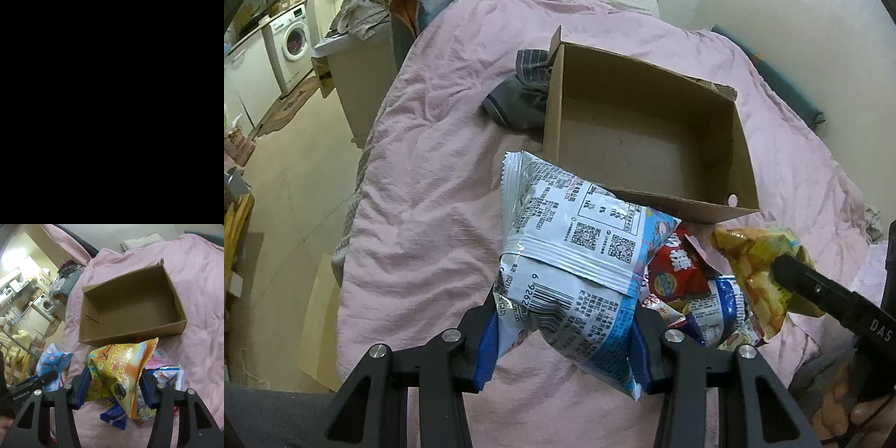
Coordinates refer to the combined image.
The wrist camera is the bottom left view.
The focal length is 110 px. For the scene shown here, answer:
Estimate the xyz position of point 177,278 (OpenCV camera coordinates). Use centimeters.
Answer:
(28.6, -25.4, 35.3)

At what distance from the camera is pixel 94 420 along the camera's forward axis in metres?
0.201

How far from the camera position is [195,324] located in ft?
0.740

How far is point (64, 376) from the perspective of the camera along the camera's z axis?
0.194 metres

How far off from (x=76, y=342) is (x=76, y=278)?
57.6 cm

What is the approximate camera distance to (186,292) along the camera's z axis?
0.954 ft

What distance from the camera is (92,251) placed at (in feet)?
3.229

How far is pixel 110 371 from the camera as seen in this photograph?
96mm

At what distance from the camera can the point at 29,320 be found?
78.35 inches

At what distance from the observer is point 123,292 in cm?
34.7

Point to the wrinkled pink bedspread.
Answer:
(213, 296)

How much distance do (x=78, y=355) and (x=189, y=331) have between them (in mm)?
374

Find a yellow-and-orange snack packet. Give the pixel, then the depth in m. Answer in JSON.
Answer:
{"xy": [118, 367], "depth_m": 0.096}

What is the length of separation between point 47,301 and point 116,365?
3.162 m

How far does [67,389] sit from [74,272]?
1078 millimetres

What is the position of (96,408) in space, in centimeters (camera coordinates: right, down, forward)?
(-4.1, 18.8, 22.6)

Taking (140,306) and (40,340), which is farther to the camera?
(40,340)

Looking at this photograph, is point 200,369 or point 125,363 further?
point 200,369

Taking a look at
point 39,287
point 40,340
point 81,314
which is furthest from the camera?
point 39,287
